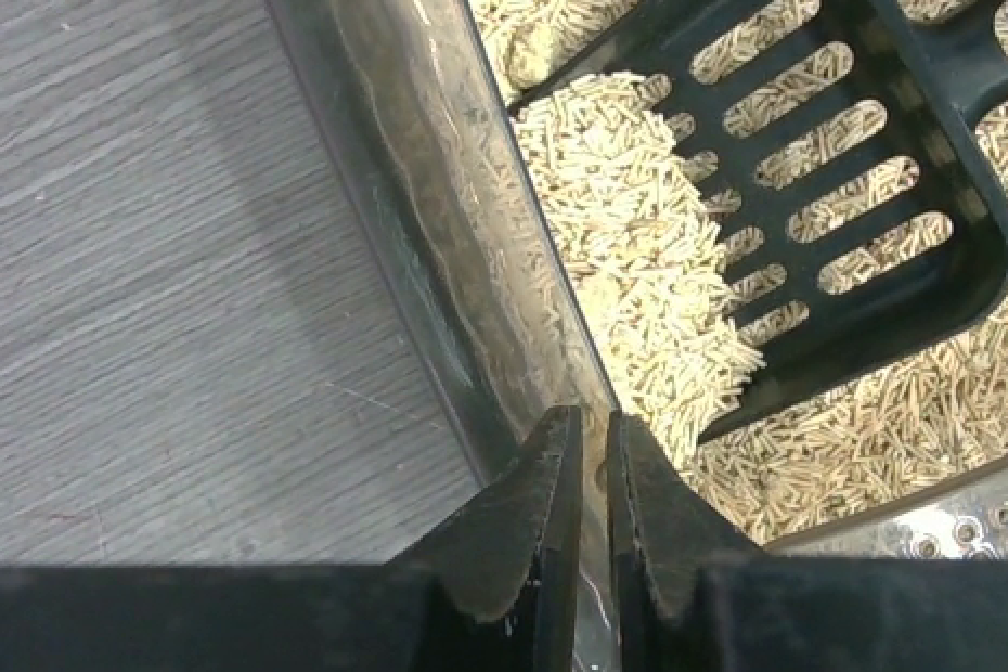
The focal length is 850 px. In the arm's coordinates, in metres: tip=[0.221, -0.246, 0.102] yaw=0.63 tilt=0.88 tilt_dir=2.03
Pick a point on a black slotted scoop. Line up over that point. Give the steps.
Black slotted scoop: at (937, 74)
Where the gripper would land: (531, 385)
Gap right in the image: about 0.078 m
Gap up in the image: about 0.071 m
Image right, in the arm's axes = (cos(yaw), sin(yaw)) = (cos(0.63), sin(0.63)) = (0.808, 0.589)
Image up, in the arm's axes = (-sin(yaw), cos(yaw)) = (-0.589, 0.808)
Move = gap right * image right + gap up * image up = 0.078 * (0.808, 0.589) + 0.071 * (-0.589, 0.808) = (0.021, 0.103) m
Target = tip + move = (0.221, -0.246) + (0.021, 0.103) = (0.242, -0.143) m
Length of the move = sqrt(0.021^2 + 0.103^2) = 0.105 m
Lined up before the move (within 0.02 m)? 0.105 >= 0.02, so no
